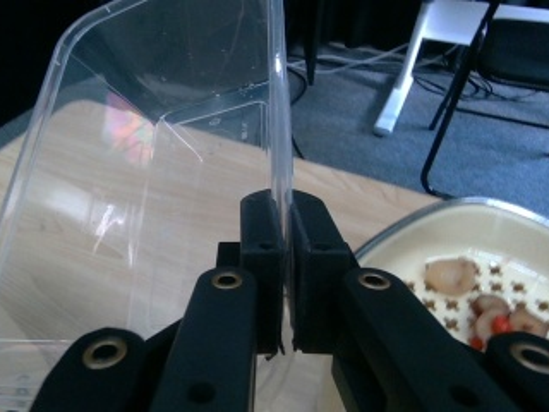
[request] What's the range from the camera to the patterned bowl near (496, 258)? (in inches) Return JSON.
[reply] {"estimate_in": 8.3}
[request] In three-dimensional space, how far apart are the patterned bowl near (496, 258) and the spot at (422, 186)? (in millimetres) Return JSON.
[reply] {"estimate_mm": 1144}
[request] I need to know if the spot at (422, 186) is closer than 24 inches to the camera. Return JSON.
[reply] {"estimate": false}
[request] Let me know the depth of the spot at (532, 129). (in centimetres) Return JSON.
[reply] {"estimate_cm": 154.3}
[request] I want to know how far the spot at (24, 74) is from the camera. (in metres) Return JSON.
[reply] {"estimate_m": 1.082}
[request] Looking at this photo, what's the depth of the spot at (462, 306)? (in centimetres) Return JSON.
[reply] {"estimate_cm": 19.2}
